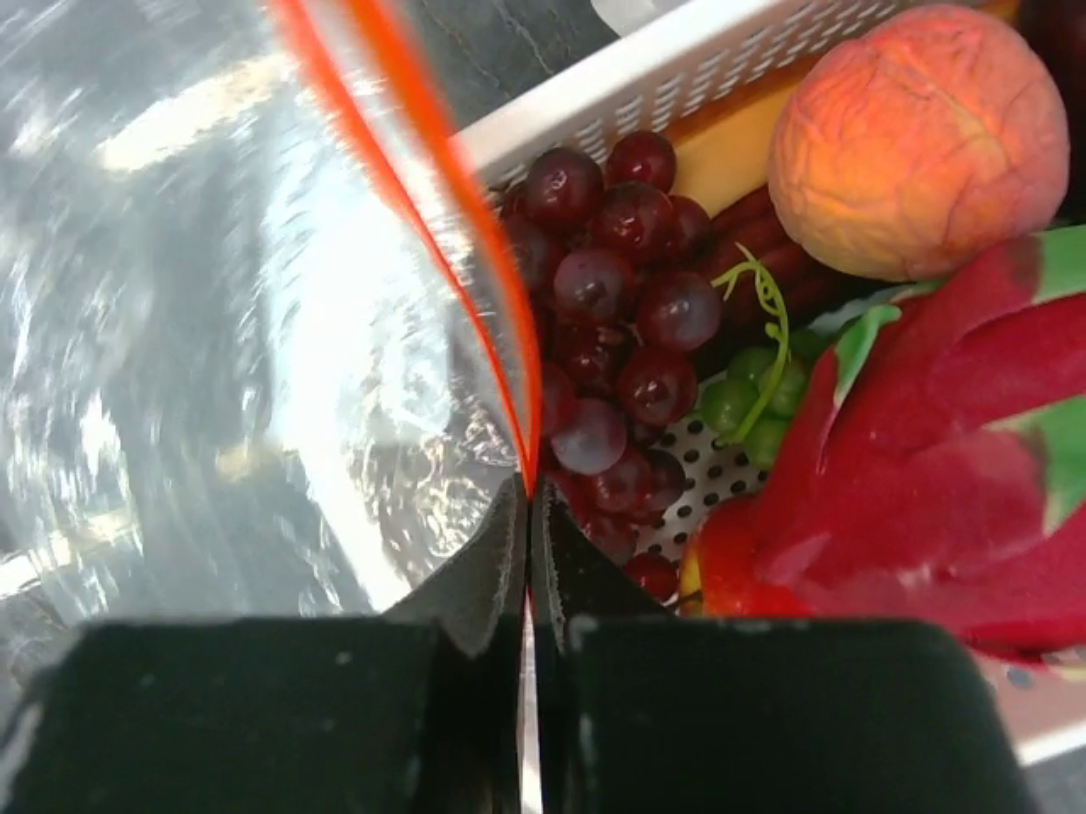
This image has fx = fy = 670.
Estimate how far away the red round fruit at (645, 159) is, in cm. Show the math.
Physical size ≈ 1.9 cm
Opposite edges: (609, 154), (676, 164)
Size in the image = sqrt((676 - 609)^2 + (164 - 154)^2) = 68 px
Depth = focal length * physical size / size in the image = 670 * 1.9 / 68 = 18.7 cm
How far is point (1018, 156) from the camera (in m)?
0.14
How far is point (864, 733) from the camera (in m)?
0.03
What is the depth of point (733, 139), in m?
0.20
